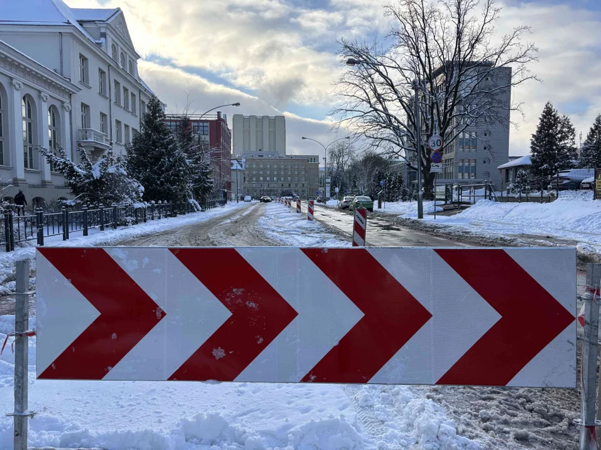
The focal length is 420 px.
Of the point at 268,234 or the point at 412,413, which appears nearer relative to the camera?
the point at 412,413

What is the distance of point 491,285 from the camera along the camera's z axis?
8.82 ft

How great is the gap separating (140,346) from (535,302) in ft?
8.36

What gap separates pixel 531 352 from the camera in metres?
2.71

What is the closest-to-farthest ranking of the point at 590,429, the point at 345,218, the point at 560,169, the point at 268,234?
the point at 590,429, the point at 268,234, the point at 345,218, the point at 560,169

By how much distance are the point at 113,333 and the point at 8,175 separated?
2737 centimetres

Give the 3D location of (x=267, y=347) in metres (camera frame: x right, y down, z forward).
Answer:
(-0.22, 0.80, 2.77)

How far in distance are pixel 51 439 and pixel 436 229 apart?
17892 millimetres

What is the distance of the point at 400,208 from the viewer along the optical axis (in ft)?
134

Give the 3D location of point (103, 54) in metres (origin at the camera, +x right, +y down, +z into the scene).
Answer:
(-16.94, -14.68, 36.47)

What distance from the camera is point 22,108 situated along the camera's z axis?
26.4 m

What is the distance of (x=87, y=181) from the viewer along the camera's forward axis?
19.6 metres

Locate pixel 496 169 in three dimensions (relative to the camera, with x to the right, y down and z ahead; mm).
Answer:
(35750, -10124, 77438)

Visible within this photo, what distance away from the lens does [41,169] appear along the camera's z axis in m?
28.0

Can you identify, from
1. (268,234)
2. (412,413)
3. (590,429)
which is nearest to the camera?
(590,429)

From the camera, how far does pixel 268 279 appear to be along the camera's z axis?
108 inches

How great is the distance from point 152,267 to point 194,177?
3778cm

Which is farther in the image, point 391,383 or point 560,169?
point 560,169

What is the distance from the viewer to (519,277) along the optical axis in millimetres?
2672

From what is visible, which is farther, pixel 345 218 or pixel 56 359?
pixel 345 218

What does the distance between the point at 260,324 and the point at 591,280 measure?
6.56 ft

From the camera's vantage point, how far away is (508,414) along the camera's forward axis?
3236mm

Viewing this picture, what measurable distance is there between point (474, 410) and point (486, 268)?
1331 mm
